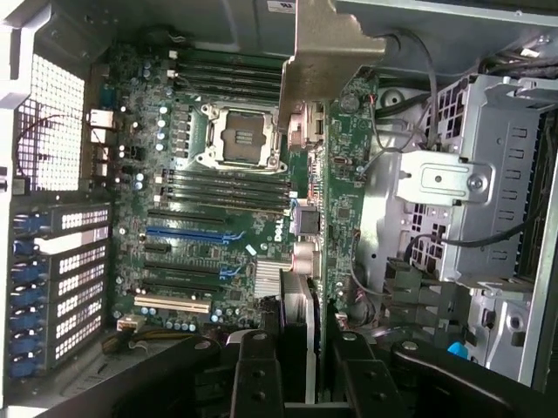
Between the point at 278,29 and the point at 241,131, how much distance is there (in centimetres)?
11.3

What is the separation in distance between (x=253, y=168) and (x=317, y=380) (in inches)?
11.75

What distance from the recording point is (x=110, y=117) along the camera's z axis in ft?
1.173

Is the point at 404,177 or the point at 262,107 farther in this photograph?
the point at 262,107

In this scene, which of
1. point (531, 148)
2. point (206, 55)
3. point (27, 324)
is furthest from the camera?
point (206, 55)

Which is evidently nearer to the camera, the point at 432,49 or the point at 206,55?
the point at 432,49

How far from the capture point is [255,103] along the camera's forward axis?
38.4cm

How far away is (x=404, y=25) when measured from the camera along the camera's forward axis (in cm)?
28.2

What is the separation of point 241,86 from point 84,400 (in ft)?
1.174

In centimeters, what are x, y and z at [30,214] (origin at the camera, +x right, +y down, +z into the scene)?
(-20.1, 0.1, 27.6)

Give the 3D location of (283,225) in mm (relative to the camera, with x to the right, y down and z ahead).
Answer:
(7, 14, 396)

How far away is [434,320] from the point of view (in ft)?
1.068

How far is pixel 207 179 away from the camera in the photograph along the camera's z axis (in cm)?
39.1

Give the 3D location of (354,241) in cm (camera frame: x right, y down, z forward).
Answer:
(8.7, 3.2, 39.1)

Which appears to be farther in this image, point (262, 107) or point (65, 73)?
point (262, 107)

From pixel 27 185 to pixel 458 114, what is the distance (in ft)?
1.249

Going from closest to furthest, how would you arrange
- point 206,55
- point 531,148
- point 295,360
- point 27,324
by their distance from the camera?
point 295,360, point 27,324, point 531,148, point 206,55

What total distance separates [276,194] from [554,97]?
26.4 cm

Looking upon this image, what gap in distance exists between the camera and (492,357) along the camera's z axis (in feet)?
0.991

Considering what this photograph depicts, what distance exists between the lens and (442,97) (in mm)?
361

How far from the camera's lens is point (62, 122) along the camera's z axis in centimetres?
31.8

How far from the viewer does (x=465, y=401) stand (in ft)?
0.279

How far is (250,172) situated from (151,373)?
316mm
